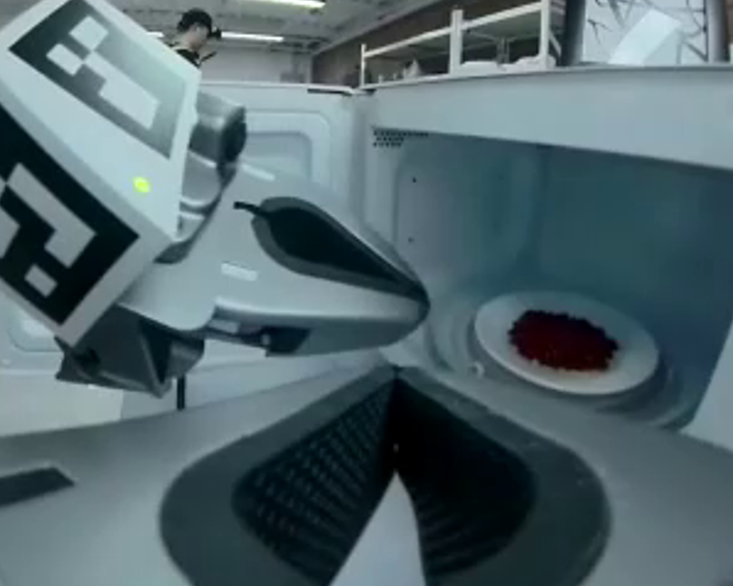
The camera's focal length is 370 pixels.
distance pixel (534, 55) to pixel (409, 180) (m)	2.974
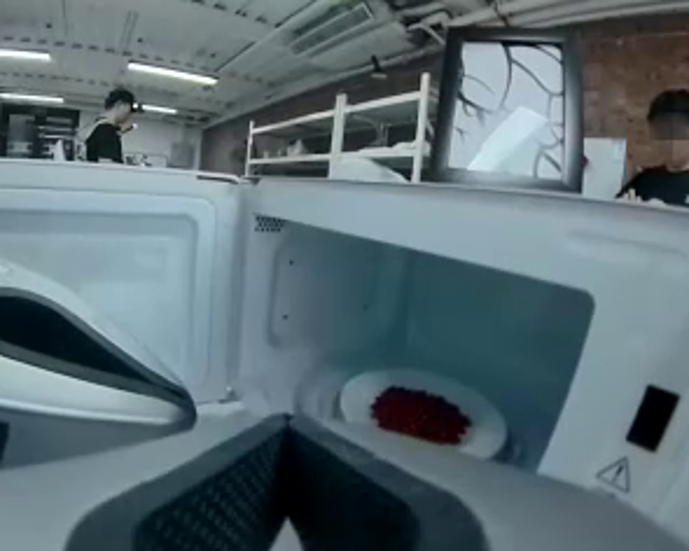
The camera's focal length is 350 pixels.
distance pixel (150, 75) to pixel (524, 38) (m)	4.639
